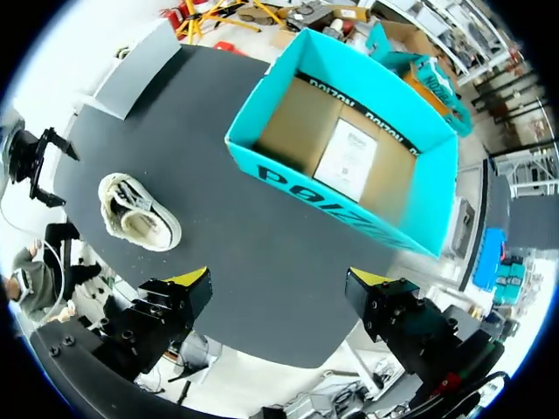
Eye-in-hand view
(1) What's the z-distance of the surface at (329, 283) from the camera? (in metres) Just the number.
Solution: 0.372
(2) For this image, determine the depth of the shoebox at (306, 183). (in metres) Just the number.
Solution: 0.229
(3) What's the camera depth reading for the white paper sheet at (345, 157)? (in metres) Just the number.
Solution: 0.379
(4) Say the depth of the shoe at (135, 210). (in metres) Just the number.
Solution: 0.271
